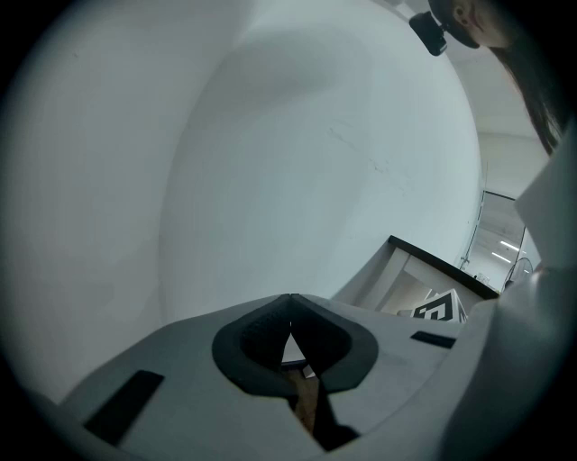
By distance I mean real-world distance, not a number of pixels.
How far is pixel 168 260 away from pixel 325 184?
1.200ft

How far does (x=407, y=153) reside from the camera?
1.009ft

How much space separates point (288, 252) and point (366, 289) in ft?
1.19

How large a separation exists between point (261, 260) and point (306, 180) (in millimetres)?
189

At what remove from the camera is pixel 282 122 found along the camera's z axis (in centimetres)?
20.8

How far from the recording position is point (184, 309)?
0.860 feet

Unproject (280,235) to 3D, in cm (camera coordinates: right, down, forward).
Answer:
(-1.9, 1.2, 27.6)

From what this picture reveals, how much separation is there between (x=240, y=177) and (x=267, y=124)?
4.23 inches

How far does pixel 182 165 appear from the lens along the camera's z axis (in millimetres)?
188

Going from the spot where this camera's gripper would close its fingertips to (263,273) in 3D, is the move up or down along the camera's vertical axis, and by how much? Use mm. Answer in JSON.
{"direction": "down", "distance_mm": 44}

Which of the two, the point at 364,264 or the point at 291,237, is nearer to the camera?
the point at 291,237

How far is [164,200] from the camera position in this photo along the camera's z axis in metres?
0.19

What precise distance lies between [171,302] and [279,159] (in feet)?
1.35

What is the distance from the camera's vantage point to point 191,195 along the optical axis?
8.17 inches

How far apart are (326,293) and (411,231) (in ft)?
1.34

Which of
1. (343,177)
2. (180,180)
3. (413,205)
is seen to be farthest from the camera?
(413,205)

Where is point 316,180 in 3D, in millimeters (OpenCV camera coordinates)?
(53, -99, 260)

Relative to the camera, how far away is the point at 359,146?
10.28 inches

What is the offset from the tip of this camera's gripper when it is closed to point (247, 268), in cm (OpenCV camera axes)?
(-10.0, 3.0, 16.8)

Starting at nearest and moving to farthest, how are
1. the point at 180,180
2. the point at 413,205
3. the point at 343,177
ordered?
the point at 180,180 < the point at 343,177 < the point at 413,205

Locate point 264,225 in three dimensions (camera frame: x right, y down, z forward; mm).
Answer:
(-50, -8, 260)

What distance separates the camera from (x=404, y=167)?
32.0cm

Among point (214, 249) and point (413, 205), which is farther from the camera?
point (413, 205)

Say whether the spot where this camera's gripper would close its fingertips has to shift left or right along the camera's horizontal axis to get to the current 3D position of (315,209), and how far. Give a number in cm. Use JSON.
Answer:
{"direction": "right", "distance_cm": 4.4}

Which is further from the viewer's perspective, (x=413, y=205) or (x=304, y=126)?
(x=413, y=205)

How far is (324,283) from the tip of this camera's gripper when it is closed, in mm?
276

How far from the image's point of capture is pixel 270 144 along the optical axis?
0.711ft
